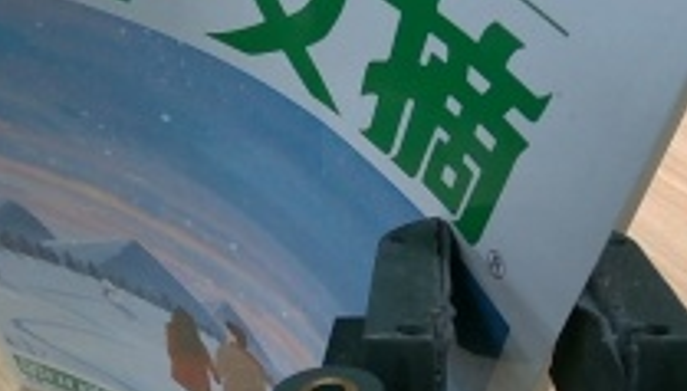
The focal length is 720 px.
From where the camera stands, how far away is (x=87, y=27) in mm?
151

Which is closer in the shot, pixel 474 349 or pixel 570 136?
pixel 570 136

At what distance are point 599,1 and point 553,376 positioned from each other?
5.0 centimetres

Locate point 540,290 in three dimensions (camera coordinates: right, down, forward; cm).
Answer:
(2.5, 1.2, 8.9)

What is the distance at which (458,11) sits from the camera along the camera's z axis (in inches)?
3.41

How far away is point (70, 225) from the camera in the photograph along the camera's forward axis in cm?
20.0

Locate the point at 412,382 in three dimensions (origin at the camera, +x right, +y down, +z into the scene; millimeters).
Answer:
(7, 20, 75)

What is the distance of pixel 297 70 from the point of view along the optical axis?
0.130 m

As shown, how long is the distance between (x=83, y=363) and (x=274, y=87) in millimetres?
161

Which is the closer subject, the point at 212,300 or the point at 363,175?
the point at 363,175

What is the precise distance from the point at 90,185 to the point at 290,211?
0.220ft

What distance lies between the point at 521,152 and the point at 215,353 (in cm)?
13.9

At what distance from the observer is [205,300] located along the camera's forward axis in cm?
19.0

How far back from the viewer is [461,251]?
0.098 metres

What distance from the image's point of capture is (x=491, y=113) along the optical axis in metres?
0.088

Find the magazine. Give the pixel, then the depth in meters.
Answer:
(241,136), 0.149 meters

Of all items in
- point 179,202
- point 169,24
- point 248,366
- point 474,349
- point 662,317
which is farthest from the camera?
point 248,366

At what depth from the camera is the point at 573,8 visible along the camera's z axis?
0.076 meters
